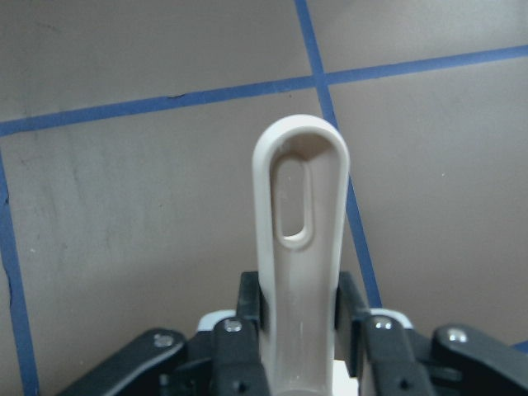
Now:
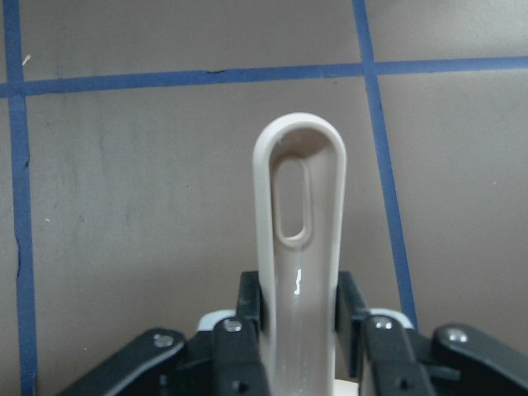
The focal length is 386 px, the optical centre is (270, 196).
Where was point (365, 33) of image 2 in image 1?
[314, 46]
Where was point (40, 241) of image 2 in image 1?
[28, 270]
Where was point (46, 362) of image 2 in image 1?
[46, 380]
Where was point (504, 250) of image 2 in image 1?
[454, 235]
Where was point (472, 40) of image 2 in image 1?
[413, 43]
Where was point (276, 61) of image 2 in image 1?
[232, 81]
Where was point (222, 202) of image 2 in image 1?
[194, 217]
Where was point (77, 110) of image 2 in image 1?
[49, 145]
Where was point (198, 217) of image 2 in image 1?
[173, 233]
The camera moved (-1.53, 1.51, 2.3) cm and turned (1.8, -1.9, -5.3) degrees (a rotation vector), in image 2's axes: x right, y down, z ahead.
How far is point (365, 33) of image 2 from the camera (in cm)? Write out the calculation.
Same point in image 1: (314, 46)
Lens distortion: small
Corrected for the turn = (314, 46) rotated by (-1.8, 1.9, 5.3) degrees = (339, 64)
Shift in y = 64 - 33 = 31 px
Pixels from centre = 64 - 196 = -132 px
Depth = (focal length · move down - pixels from centre · move ahead) / shift = (386 · 1.51 - (-132) · 2.3) / 31 = (582.86 - (-303.6)) / 31 = 886.46 / 31 = 28.6 cm
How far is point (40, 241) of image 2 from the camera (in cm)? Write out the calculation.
Same point in image 1: (28, 270)
Lens distortion: small
Corrected for the turn = (28, 270) rotated by (-1.8, 1.9, 5.3) degrees = (38, 259)
Shift in y = 259 - 241 = 18 px
Pixels from centre = 259 - 196 = 63 px
Depth = (focal length · move down - pixels from centre · move ahead) / shift = (386 · 1.51 - 63 · 2.3) / 18 = (582.86 - 144.9) / 18 = 437.96 / 18 = 24.3 cm
